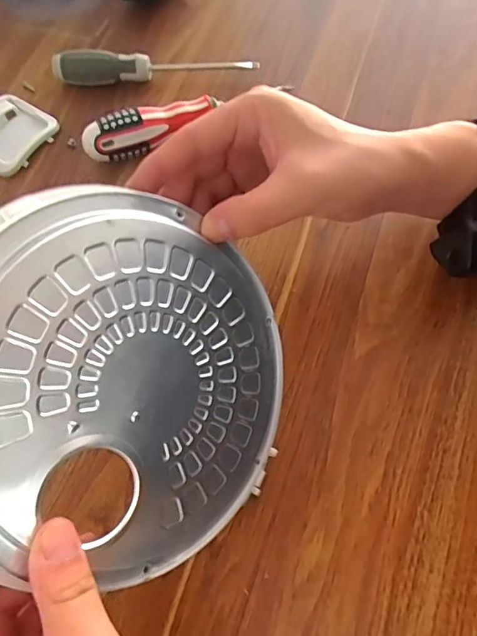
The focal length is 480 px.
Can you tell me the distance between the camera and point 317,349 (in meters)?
0.345

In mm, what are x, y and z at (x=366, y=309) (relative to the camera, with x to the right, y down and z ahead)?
(94, -6, 357)

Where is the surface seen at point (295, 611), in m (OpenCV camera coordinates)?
(0.034, 0.173, 0.286)

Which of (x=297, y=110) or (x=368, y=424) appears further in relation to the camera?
(x=368, y=424)

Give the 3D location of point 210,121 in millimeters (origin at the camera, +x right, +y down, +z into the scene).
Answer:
(-15, -103, 255)

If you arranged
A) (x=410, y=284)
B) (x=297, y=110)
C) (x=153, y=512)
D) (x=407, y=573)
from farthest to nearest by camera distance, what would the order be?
(x=410, y=284)
(x=407, y=573)
(x=297, y=110)
(x=153, y=512)

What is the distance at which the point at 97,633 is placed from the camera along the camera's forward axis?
0.606 feet

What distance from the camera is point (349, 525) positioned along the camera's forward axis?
302 millimetres

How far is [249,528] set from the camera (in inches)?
12.00

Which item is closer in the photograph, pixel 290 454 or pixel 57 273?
pixel 57 273

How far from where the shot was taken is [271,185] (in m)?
0.249

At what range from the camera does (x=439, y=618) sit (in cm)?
28.0

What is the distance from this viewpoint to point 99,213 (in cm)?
22.4

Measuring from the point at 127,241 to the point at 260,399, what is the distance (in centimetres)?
11.9

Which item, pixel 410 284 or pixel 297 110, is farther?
pixel 410 284

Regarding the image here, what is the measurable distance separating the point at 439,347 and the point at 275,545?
0.174 meters

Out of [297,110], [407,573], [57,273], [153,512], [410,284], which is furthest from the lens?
[410,284]

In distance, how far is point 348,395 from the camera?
0.334 meters

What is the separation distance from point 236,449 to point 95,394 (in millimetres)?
91

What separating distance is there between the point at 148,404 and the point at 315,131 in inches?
6.56

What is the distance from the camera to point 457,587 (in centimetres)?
28.6

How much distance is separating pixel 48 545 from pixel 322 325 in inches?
8.92

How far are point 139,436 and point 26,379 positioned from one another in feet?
0.194
